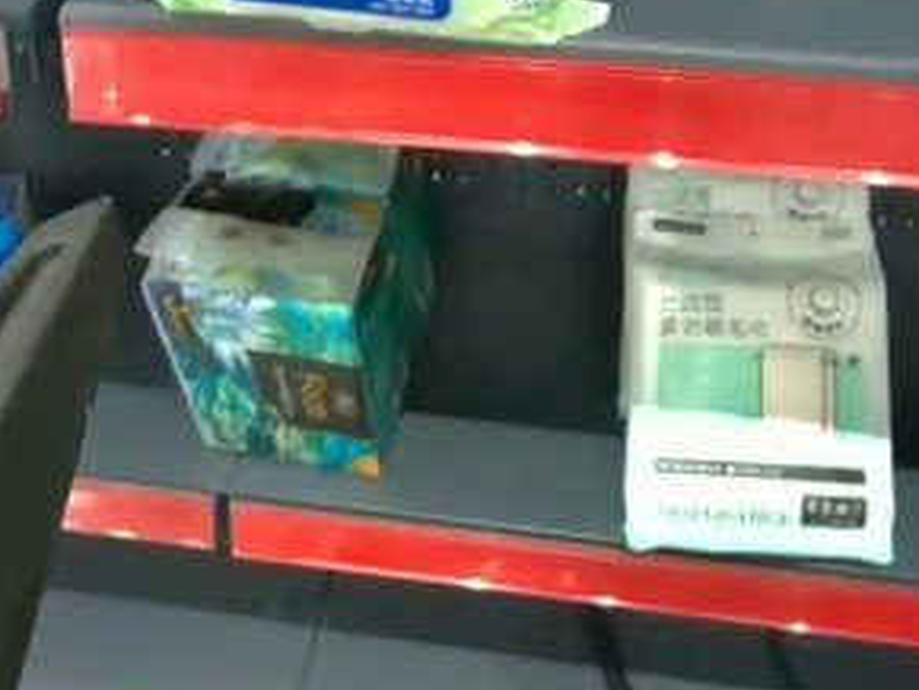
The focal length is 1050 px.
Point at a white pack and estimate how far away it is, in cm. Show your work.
Location: (755, 290)
Edge pixels: (624, 367), (885, 367)
Apparent span = 885 - 624 = 261 px
True span ≈ 16.6 cm
Distance from the camera = focal length · true span / apparent span = 1050 · 16.6 / 261 = 66.8 cm
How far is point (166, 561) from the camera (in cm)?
101.6
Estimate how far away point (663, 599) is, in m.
0.679
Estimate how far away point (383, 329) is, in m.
0.656
